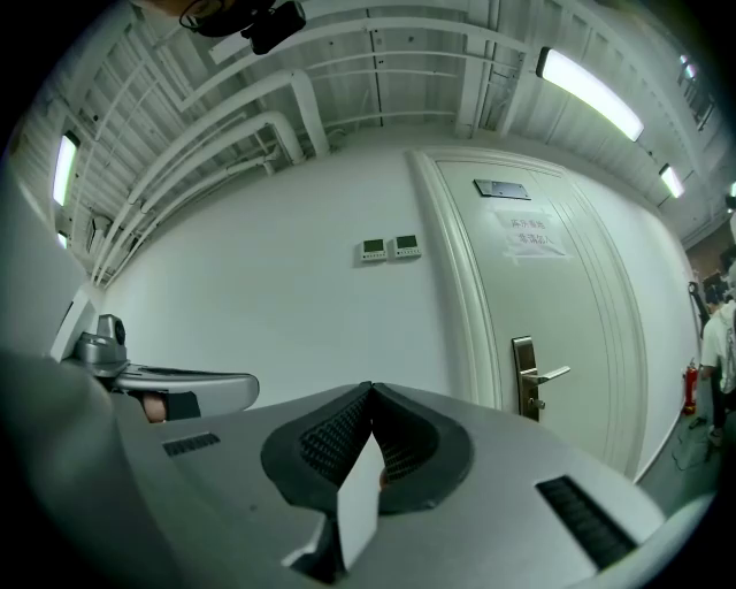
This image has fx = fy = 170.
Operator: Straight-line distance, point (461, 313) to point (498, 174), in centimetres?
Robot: About 83.8 cm
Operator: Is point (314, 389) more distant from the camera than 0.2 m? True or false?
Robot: True
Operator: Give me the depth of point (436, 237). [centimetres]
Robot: About 58.6 cm
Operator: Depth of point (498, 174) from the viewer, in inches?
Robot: About 27.2 in
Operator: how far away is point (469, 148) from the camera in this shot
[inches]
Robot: About 30.2 in
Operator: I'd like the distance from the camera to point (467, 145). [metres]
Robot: About 0.808 m
